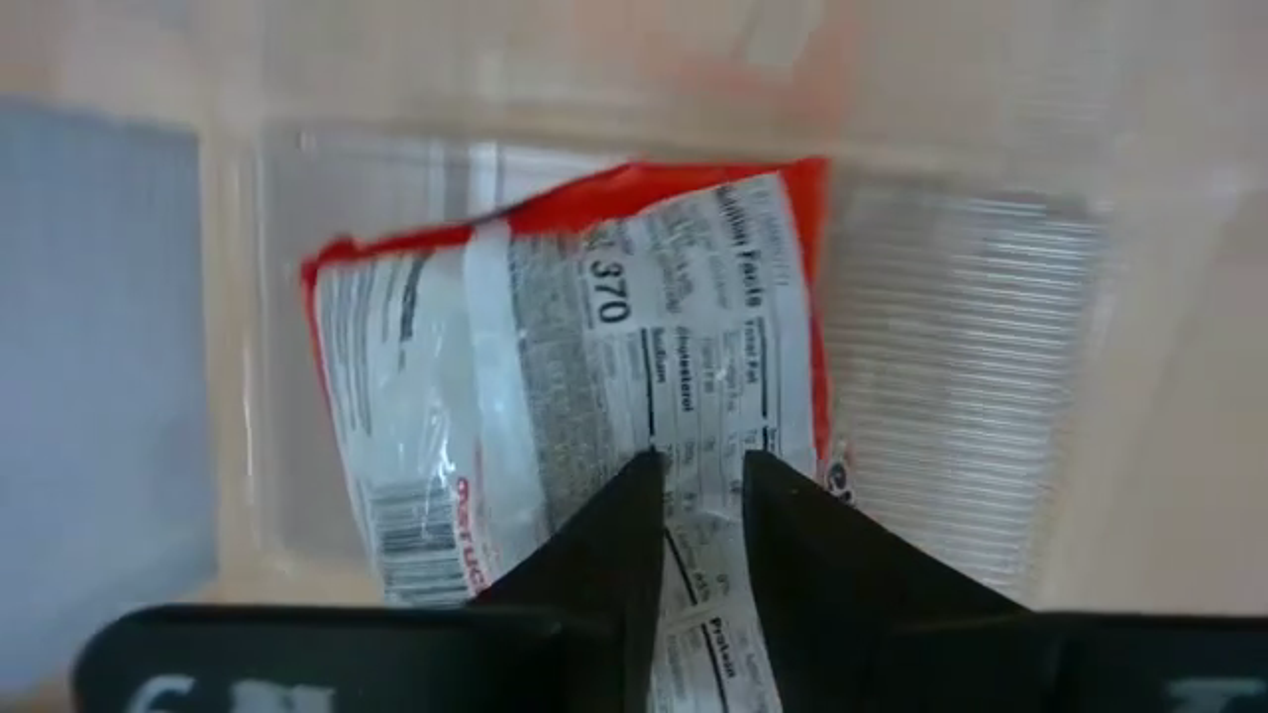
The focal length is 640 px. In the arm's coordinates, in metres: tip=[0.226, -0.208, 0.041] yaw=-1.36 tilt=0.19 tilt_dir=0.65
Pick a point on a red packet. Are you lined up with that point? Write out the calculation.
Red packet: pixel (575, 377)
Spot straight below the gripper: (699, 467)
Offset right in the image ~ -0.022 m
Offset up in the image ~ 0.016 m
Image right, in the arm's axes = (cos(yaw), sin(yaw)) = (cos(-1.36), sin(-1.36)) = (0.209, -0.978)
Image up, in the arm's axes = (-sin(yaw), cos(yaw)) = (0.978, 0.209)
Move = offset right * image right + offset up * image up = -0.022 * (0.209, -0.978) + 0.016 * (0.978, 0.209) = (0.011, 0.025) m
Goal = tip + move = (0.226, -0.208) + (0.011, 0.025) = (0.237, -0.183) m
Distance to move = sqrt(0.011**2 + 0.025**2) = 0.027 m
Lined up (within 0.02 m)? 0.027 >= 0.02, so no
